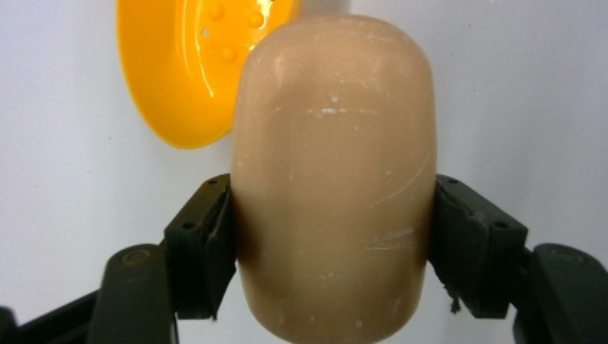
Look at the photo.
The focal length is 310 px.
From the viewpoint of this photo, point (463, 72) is 0.16m away.
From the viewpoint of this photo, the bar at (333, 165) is 0.07m away.
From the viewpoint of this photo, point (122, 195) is 0.21m away.
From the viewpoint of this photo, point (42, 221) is 0.23m away.
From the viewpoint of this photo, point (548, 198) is 0.16m away.
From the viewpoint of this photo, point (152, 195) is 0.21m away.
